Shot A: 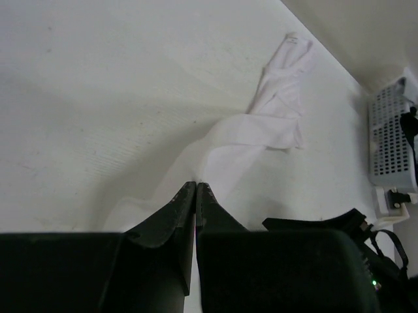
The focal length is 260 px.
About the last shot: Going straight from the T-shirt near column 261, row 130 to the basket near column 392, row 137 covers 16.7 inches.
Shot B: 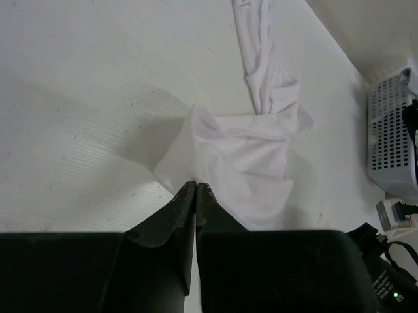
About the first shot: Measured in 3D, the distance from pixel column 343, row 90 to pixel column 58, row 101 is 25.7 inches.
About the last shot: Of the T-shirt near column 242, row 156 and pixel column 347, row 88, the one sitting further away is pixel column 347, row 88.
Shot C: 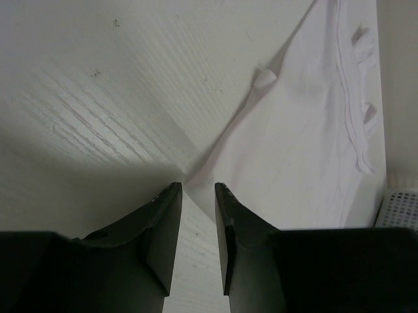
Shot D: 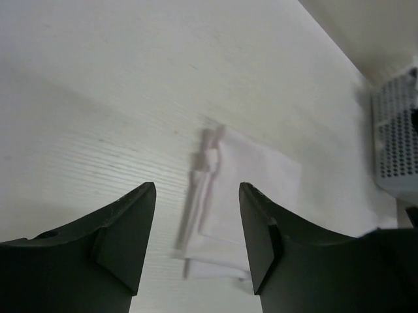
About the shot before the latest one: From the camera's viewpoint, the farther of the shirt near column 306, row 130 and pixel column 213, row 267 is the shirt near column 306, row 130.
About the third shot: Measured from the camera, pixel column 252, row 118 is 7.6 inches away.
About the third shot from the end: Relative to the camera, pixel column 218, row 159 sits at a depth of 11.9 inches.
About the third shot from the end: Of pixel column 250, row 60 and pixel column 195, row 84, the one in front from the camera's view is pixel column 195, row 84.
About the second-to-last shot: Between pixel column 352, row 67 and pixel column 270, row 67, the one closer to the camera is pixel column 270, row 67.
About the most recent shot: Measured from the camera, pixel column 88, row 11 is 9.1 inches away.
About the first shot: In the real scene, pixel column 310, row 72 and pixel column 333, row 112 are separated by 4.4 inches, point to point.
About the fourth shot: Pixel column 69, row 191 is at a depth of 7.9 inches.
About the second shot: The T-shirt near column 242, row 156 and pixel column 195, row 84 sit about 4.3 inches from each other.
